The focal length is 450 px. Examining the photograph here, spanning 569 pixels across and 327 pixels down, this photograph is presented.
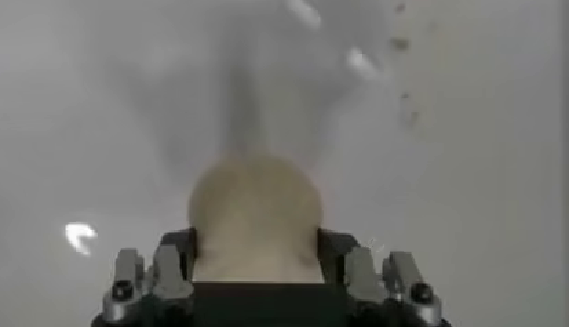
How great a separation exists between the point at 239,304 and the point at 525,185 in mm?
300

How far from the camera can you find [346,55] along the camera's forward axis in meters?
0.312

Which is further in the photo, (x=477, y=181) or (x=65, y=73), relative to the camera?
(x=477, y=181)

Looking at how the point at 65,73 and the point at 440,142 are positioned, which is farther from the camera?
the point at 440,142

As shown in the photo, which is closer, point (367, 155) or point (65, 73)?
point (65, 73)

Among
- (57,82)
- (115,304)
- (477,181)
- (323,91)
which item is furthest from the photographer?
(477,181)

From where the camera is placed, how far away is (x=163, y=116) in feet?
0.962

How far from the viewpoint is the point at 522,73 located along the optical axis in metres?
0.366

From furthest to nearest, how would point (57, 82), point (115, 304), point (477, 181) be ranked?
point (477, 181), point (57, 82), point (115, 304)

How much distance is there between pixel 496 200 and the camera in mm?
369

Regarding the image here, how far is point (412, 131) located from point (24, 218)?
10.87 inches

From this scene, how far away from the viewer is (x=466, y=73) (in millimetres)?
354

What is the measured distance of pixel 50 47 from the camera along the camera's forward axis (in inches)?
10.59

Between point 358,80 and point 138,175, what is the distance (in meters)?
0.165

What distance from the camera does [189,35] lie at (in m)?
0.291

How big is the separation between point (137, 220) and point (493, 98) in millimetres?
280

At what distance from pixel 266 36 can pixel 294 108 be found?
0.052 meters

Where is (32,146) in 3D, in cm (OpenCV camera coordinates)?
(-16.1, -1.0, 27.1)

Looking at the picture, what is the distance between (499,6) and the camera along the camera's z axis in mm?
356

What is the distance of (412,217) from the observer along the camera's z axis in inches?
13.74

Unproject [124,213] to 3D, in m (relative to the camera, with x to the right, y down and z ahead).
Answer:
(-0.106, 0.033, 0.292)

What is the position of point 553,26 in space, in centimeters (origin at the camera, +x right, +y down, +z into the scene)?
(20.9, -10.7, 36.9)

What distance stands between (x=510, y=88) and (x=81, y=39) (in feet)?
1.042
